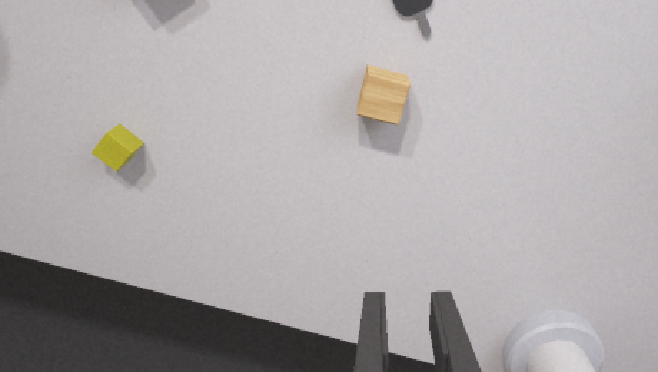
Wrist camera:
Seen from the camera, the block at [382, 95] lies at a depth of thirty-four centimetres.
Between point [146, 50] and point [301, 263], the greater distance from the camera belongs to point [301, 263].
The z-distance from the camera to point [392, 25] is thirty-five centimetres.
